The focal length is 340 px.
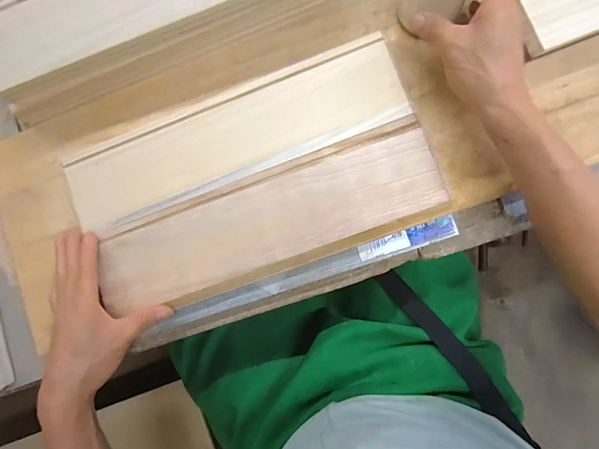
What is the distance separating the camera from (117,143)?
1.222 ft

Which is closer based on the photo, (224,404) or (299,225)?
(299,225)

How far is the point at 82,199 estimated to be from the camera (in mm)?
375

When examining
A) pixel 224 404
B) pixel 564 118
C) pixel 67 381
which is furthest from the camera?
pixel 224 404

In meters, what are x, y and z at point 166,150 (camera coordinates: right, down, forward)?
(-0.144, -0.080, 0.368)

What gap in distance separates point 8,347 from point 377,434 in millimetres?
407

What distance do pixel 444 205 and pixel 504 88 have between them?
0.376 feet

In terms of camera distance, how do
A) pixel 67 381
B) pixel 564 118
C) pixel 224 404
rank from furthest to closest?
pixel 224 404
pixel 564 118
pixel 67 381

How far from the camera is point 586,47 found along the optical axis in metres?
0.338

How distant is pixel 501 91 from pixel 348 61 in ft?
0.490

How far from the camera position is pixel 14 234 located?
380 millimetres

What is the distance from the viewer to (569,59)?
0.340 meters

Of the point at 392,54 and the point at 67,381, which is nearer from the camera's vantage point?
the point at 67,381

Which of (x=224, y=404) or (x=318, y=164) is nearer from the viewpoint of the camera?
(x=318, y=164)

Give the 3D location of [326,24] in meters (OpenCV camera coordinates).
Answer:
(0.029, -0.215, 0.364)

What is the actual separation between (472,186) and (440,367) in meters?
0.195

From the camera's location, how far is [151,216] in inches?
14.32

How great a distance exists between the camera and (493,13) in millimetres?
269

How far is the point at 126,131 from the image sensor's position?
37.8 cm

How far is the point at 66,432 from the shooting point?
0.999 ft

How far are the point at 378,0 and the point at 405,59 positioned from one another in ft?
0.232

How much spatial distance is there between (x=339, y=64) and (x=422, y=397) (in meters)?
0.350

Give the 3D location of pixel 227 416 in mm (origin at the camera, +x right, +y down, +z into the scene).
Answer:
(-87, 232, 410)
